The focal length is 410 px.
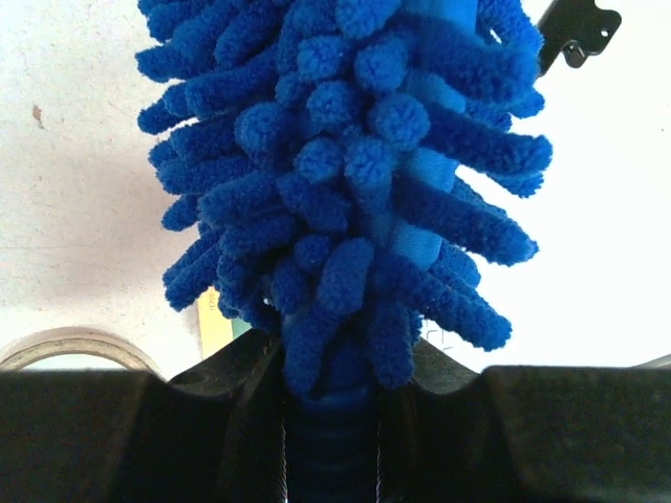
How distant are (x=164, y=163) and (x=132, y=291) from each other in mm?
144

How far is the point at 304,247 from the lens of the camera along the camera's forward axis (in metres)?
0.082

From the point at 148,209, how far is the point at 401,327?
0.598 feet

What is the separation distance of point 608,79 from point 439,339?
231mm

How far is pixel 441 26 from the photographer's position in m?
0.073

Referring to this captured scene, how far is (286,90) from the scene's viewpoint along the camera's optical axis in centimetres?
8.0

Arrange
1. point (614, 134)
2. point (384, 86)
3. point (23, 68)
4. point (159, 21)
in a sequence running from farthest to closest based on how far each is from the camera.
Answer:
1. point (614, 134)
2. point (23, 68)
3. point (159, 21)
4. point (384, 86)

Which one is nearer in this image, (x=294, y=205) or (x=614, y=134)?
(x=294, y=205)

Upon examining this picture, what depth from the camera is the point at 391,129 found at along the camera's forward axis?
7.2 centimetres

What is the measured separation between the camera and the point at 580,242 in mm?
305

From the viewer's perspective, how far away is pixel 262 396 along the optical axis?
0.071 m

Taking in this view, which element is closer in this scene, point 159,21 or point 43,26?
point 159,21

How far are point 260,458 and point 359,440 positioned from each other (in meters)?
0.030

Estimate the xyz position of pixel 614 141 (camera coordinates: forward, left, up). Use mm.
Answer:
(309, -211, 83)

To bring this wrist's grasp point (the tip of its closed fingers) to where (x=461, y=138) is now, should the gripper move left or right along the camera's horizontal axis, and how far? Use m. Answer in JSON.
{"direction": "right", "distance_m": 0.025}

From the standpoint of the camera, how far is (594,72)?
0.298m

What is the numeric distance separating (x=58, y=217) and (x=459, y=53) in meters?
0.213

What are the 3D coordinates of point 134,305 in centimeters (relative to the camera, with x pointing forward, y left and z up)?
(22.1, 10.8, -2.9)

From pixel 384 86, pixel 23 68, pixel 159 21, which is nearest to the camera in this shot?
pixel 384 86

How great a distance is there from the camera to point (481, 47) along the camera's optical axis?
7.0cm

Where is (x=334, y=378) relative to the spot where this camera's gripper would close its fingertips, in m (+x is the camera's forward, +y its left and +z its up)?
(-0.061, -0.002, -0.010)

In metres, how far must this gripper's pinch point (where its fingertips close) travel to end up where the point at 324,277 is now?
0.070

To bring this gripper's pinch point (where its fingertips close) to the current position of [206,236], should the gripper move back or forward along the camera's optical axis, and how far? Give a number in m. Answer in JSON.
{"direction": "back", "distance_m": 0.045}

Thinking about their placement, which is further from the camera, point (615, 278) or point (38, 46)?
point (615, 278)

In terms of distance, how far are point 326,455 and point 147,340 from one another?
0.166 m

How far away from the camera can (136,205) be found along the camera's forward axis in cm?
21.7

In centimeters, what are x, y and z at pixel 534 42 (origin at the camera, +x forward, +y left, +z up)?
(8.1, -4.0, 4.2)
